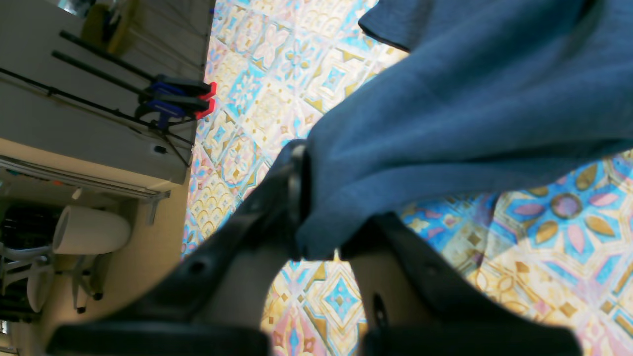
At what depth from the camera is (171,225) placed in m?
1.92

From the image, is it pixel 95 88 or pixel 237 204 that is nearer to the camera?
pixel 237 204

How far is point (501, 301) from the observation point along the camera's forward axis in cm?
18.9

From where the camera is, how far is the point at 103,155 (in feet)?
5.64

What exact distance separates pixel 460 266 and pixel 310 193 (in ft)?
0.56

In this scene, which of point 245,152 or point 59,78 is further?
point 59,78

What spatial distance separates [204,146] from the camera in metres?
0.52

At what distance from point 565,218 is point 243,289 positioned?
0.709 feet

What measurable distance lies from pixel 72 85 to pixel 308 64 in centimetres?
202.6

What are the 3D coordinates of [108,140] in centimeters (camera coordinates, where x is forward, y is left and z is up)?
(174.5, 140.3, 26.5)

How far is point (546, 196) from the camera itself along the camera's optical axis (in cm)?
18.9

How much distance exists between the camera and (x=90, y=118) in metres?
1.69

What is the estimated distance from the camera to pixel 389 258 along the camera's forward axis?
0.232ft

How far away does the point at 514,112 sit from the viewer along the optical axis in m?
0.12

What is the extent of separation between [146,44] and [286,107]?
2.17 m

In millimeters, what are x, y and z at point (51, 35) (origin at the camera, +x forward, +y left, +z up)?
(1593, 1645, 883)

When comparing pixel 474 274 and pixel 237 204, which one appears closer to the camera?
pixel 474 274

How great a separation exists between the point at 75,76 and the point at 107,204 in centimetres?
138.4

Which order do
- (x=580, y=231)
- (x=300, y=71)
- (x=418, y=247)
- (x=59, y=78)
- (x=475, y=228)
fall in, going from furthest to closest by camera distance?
(x=59, y=78)
(x=300, y=71)
(x=475, y=228)
(x=580, y=231)
(x=418, y=247)

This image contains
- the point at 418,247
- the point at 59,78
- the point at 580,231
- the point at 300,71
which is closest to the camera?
the point at 418,247

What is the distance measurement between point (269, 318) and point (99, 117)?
205.1cm

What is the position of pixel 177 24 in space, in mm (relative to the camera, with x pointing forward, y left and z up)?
(2110, 1144, 1241)

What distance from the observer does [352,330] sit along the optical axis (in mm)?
251
